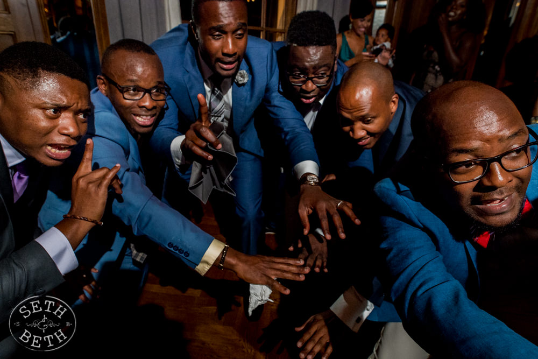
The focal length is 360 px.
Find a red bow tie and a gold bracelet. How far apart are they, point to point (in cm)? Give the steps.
Red bow tie: at (489, 234), depth: about 58.5 cm
Gold bracelet: at (83, 219), depth: about 61.1 cm
Gap in the image plane: about 68.0 cm
Depth gap = 61.1 - 58.5 = 2.6 cm
Straight-line distance = sqrt(gap in the image plane^2 + depth gap^2) = sqrt(68.0^2 + 2.6^2) = 68.0 cm
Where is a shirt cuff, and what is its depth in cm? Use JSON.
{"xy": [58, 250], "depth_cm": 58.7}
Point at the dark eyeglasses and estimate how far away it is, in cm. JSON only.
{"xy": [140, 91], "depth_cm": 82.9}
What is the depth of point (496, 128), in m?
0.51
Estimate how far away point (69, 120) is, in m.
0.63
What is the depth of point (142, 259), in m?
1.00
